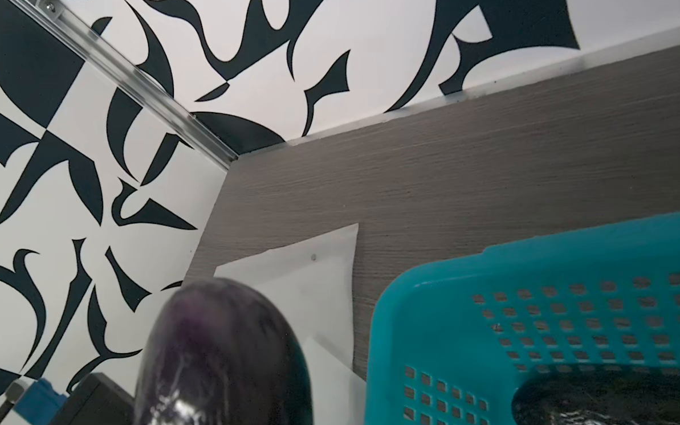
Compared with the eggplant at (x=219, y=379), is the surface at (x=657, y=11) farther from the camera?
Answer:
yes
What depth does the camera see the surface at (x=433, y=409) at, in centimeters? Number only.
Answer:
24
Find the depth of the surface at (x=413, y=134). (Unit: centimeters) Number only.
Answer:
46
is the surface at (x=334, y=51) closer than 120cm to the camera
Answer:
yes
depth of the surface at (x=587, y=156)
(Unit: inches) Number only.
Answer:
14
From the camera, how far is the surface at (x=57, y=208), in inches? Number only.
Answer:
20
